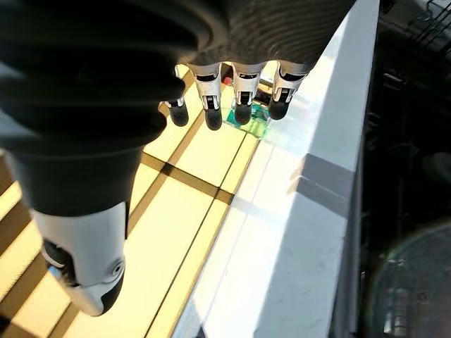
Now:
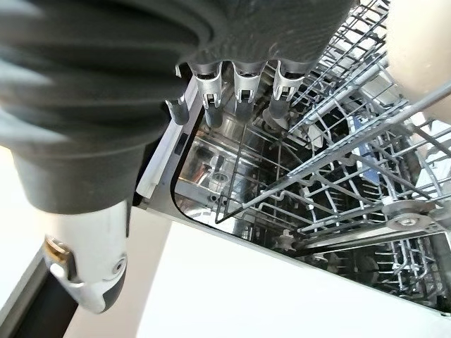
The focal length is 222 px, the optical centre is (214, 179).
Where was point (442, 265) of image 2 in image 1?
out of view
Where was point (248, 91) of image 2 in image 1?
on the gripper
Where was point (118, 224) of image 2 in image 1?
on the gripper
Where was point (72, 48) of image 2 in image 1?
on the gripper
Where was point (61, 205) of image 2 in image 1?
on the gripper
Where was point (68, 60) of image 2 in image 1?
on the gripper
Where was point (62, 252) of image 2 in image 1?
on the gripper
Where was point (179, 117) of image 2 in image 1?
on the gripper
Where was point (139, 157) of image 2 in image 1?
on the gripper
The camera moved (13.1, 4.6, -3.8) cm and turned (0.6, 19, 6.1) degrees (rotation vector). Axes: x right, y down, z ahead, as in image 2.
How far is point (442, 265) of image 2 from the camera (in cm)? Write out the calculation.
Match in image 1: out of view, so can't triangulate
Depth by eye ≈ 40.2 cm
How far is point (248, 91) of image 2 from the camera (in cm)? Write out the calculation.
Match in image 1: it moves with the camera, so can't triangulate
Depth by eye ≈ 15.7 cm
